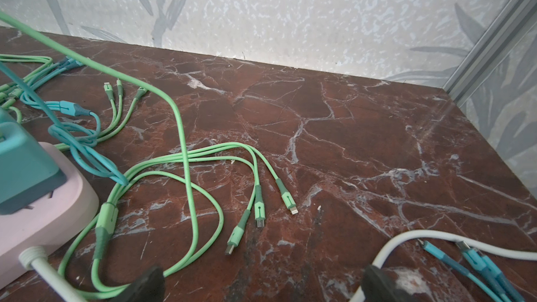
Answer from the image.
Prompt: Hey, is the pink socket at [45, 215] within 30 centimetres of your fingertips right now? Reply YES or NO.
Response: YES

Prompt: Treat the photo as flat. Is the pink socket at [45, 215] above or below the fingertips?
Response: above

